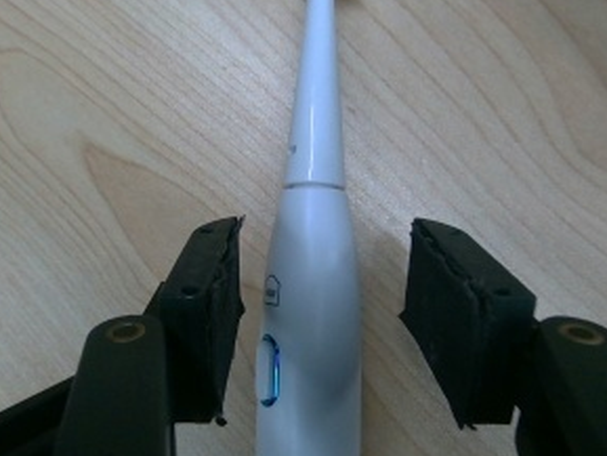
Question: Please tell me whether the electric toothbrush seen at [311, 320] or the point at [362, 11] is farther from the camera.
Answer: The point at [362, 11]

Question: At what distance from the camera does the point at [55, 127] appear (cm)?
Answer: About 13.0 centimeters

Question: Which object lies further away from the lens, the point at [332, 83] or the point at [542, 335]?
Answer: The point at [332, 83]

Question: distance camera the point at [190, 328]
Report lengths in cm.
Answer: About 7.0 centimeters

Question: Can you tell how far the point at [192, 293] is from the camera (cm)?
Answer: About 7.1 centimeters

